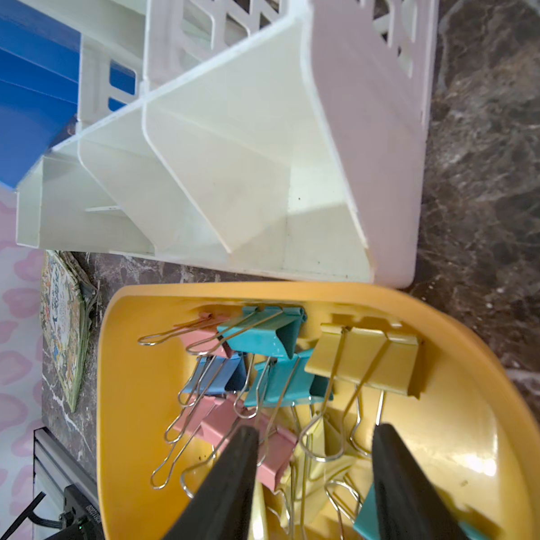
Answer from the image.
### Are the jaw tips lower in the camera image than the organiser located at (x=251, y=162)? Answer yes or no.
Yes

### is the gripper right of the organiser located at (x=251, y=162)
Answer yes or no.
Yes

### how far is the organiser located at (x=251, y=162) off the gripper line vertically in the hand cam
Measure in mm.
64 up

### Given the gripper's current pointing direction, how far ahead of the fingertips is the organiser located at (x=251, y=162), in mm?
107

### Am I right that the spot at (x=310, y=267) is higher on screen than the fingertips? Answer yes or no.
Yes

